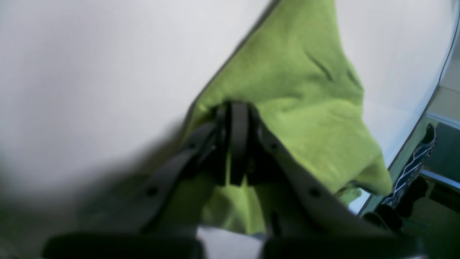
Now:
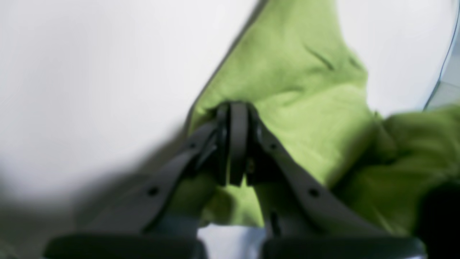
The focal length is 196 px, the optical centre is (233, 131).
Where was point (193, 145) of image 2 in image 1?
on the gripper
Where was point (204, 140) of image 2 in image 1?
on the gripper
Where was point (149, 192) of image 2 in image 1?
on the gripper
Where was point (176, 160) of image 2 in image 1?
on the gripper
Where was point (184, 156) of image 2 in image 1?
on the gripper
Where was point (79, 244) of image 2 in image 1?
on the gripper
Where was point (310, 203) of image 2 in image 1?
on the gripper
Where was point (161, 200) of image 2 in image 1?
on the gripper
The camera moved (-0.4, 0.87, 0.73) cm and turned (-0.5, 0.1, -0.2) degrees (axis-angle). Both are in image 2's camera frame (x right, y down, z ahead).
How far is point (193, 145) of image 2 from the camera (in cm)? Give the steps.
Same point in image 1: it moves with the camera, so can't triangulate
Depth ≈ 8.8 cm
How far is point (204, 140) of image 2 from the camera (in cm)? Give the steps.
Same point in image 1: it moves with the camera, so can't triangulate
Depth ≈ 9.0 cm
